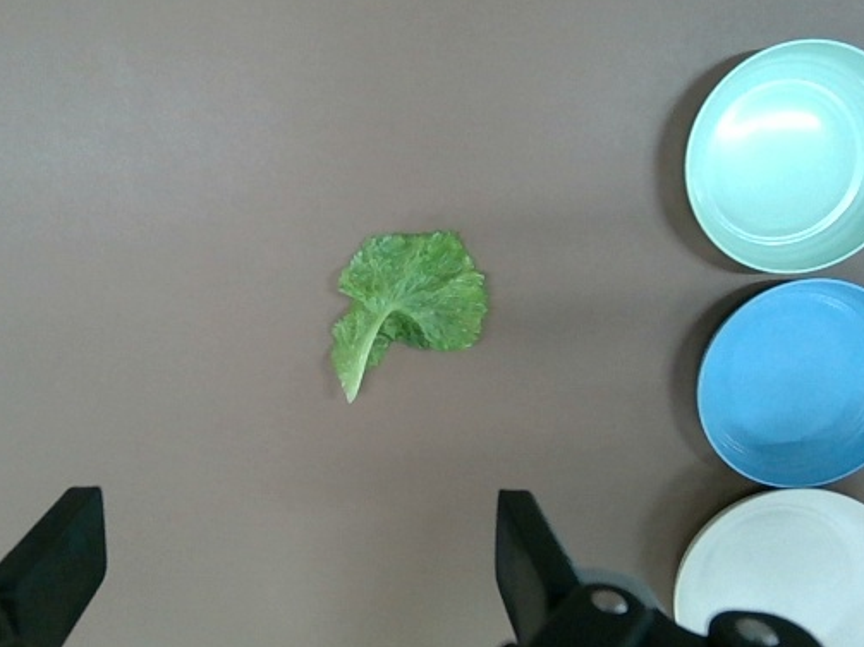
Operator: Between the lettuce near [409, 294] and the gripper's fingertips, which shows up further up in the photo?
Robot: The lettuce near [409, 294].
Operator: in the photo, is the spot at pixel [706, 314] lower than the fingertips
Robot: No.
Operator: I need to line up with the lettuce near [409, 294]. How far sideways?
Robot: 7 centimeters right.
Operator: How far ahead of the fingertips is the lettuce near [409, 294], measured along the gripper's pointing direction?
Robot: 43 centimeters.
